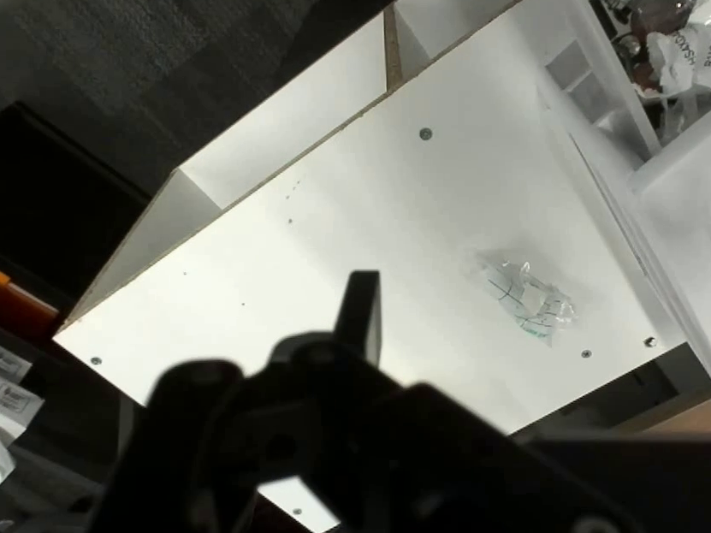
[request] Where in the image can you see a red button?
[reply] Not in this picture
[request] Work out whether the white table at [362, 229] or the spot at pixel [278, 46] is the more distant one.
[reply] spot at pixel [278, 46]
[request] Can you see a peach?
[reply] No
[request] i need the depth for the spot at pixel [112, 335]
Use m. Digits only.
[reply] 0.478
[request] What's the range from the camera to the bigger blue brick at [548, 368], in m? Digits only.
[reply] Not in this picture
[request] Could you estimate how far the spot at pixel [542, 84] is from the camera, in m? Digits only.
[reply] 0.357
